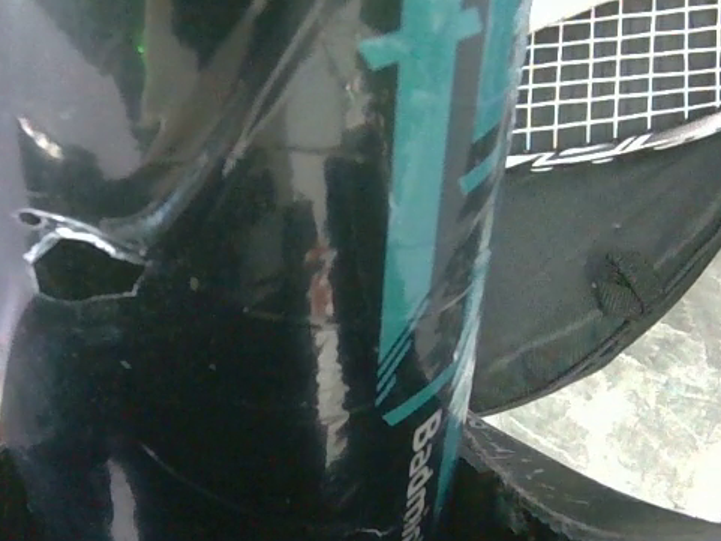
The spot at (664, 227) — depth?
23.6 cm
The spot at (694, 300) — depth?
24.6 cm
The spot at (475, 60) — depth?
5.5 cm
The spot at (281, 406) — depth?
5.9 cm
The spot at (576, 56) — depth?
24.8 cm
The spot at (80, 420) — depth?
5.8 cm
